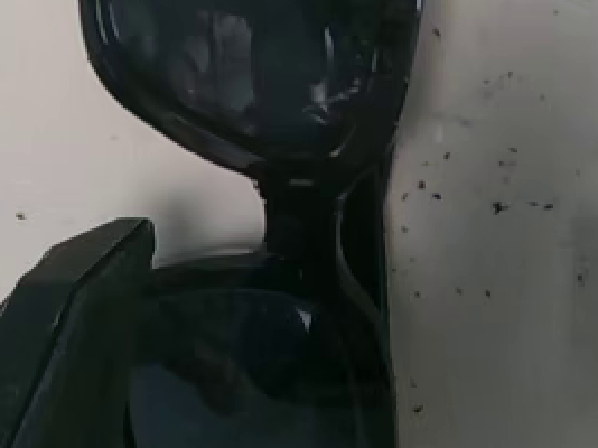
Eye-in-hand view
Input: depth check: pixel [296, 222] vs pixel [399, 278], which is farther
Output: My answer is pixel [399, 278].
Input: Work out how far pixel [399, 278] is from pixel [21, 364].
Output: About 86 mm, straight-line.
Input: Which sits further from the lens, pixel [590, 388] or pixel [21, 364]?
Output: That's pixel [590, 388].
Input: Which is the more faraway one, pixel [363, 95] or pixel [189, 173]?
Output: The more distant is pixel [189, 173].
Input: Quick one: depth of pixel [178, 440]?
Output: It's roughly 150 mm from the lens.
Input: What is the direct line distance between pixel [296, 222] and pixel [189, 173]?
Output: Around 27 mm, point to point.
